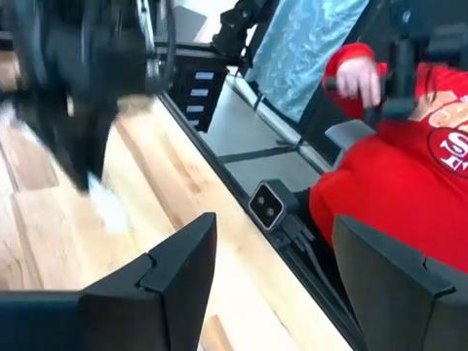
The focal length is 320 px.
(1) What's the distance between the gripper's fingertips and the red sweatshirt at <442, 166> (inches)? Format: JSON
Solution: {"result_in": 15.7}
